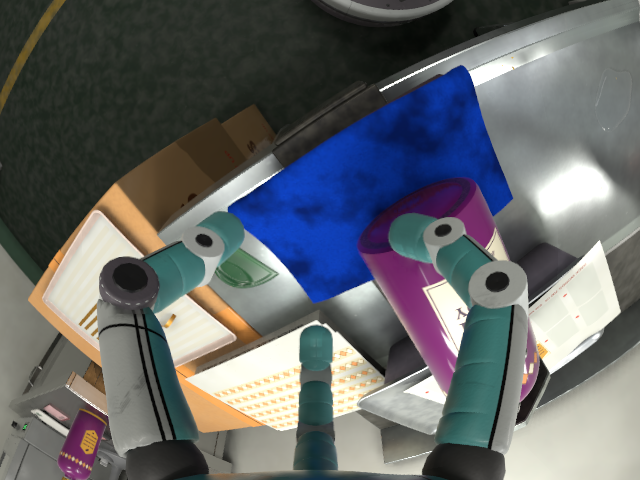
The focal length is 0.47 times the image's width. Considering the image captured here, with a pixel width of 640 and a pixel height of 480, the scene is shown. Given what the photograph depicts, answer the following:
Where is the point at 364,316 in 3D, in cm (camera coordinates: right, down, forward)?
(5.8, 10.0, 38.6)

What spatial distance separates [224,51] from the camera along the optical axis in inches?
33.26

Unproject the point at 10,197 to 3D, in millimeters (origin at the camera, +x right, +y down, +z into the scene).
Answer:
(-1789, -246, 1085)

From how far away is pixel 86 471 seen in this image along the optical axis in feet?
1.288

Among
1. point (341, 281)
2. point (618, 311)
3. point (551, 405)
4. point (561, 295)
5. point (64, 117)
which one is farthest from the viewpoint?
point (64, 117)

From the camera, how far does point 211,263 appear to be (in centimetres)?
8.5

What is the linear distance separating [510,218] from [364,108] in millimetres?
216

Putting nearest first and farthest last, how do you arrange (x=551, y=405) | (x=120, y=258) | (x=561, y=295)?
(x=120, y=258) → (x=561, y=295) → (x=551, y=405)

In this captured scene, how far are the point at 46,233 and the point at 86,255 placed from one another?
59.47 inches

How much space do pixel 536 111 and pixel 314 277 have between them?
281 mm

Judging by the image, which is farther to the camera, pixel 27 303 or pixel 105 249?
pixel 27 303

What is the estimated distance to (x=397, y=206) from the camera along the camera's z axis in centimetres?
20.2

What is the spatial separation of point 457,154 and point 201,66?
100.0cm

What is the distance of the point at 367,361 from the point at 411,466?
0.384 meters

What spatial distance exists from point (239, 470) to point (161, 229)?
815 mm

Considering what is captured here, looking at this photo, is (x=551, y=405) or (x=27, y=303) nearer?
(x=551, y=405)

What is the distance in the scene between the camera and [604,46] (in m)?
0.183

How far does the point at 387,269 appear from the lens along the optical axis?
15.4 centimetres

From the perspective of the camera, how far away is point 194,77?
0.887 metres

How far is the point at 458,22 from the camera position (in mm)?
775

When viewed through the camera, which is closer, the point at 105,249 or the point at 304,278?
the point at 304,278

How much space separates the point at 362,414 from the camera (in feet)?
1.808

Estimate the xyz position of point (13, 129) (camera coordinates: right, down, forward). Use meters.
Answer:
(-1.541, -0.556, 0.888)
